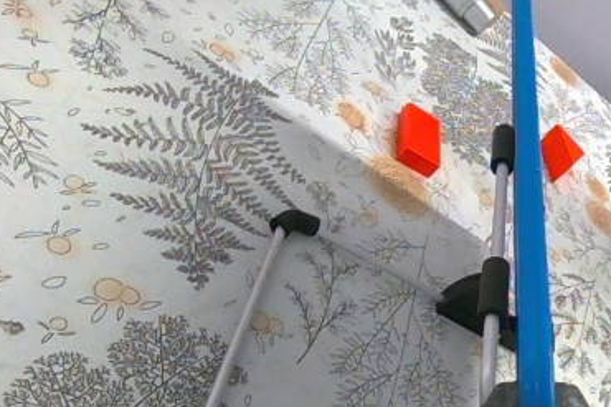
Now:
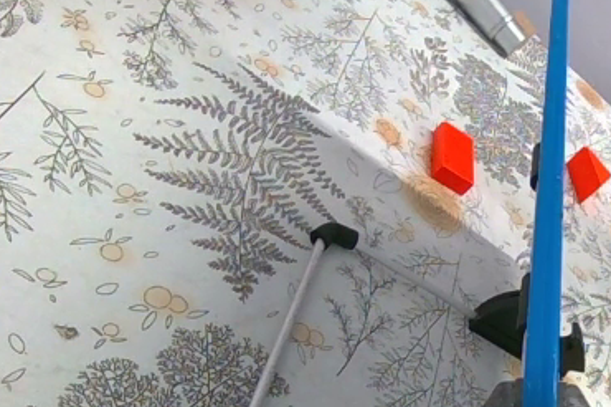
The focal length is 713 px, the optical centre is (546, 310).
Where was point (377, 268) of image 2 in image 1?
[339, 254]
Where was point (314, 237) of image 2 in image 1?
[274, 224]
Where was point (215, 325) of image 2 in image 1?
[169, 315]
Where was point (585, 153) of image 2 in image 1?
[558, 131]
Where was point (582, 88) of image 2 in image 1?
[555, 65]
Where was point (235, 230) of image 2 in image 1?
[190, 219]
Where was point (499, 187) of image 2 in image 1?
[468, 168]
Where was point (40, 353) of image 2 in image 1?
out of view
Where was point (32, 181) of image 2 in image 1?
out of view
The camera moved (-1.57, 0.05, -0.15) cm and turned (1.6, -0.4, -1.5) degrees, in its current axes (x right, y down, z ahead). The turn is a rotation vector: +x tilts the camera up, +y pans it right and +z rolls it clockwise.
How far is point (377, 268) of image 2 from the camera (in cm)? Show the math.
Same point in image 1: (339, 254)
Lens distortion: small
Without the rotation = (339, 254) rotated by (-1.6, 0.4, 1.5) degrees = (346, 269)
Parallax in x = 346 - 377 = -31 px
Pixels from centre = 346 - 546 = -200 px
Depth = (focal length * move right - pixels from centre * move ahead) / parallax = (713 * (-1.57) - (-200) * (-0.15)) / (-31) = (-1119.41 - 30) / (-31) = -1149.41 / (-31) = 37.1 cm
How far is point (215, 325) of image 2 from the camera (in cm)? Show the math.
Same point in image 1: (169, 315)
Lens distortion: small
Without the rotation = (169, 315) rotated by (-1.6, 0.4, 1.5) degrees = (175, 325)
Parallax in x = 175 - 215 = -40 px
Pixels from centre = 175 - 546 = -371 px
Depth = (focal length * move right - pixels from centre * move ahead) / parallax = (713 * (-1.57) - (-371) * (-0.15)) / (-40) = (-1119.41 - 55.65) / (-40) = -1175.06 / (-40) = 29.4 cm
